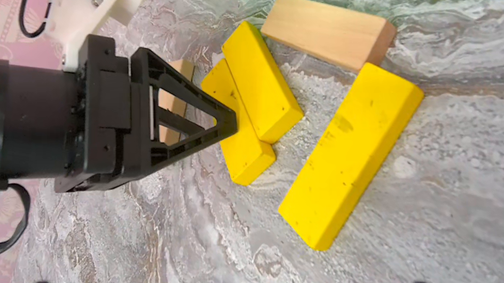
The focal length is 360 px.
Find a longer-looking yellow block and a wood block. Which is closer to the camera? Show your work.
Longer-looking yellow block: pixel (384, 97), depth: about 17.6 cm
Wood block: pixel (348, 37), depth: about 20.3 cm
Compare the depths: 17.6 < 20.3
Closer to the camera: longer-looking yellow block
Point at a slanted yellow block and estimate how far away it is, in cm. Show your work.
Pixel: (266, 95)
Opposite edges: (239, 93), (279, 70)
Size in pixels = sqrt((279 - 239)^2 + (93 - 70)^2) = 46 px
True size: about 3.3 cm
Depth = focal length * true size / size in pixels = 360 * 3.3 / 46 = 25.8 cm
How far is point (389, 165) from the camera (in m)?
0.179
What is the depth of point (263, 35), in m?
0.279
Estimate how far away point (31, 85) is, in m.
0.182
